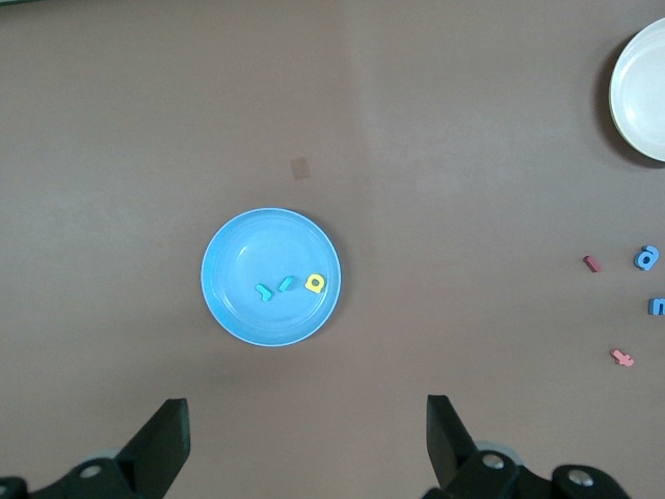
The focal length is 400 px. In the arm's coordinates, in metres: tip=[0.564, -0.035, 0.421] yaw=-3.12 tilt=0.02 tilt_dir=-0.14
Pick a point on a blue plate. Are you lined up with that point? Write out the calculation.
Blue plate: pixel (264, 246)
Going straight down, the gripper lands at: (335, 273)
Gap right in the picture ≈ -0.102 m
Gap up in the picture ≈ 0.039 m
Picture right, in the arm's axes = (cos(yaw), sin(yaw)) = (cos(-3.12), sin(-3.12)) = (-1.000, -0.022)
Picture up, in the arm's axes = (-sin(yaw), cos(yaw)) = (0.022, -1.000)
Move = gap right · picture right + gap up · picture up = -0.102 · (-1.000, -0.022) + 0.039 · (0.022, -1.000) = (0.103, -0.037) m
Goal = tip + move = (0.564, -0.035) + (0.103, -0.037) = (0.667, -0.072) m
Distance to move = √(0.103² + (-0.037)²) = 0.109 m
Lined up (within 0.02 m)? 0.109 ≥ 0.02, so no
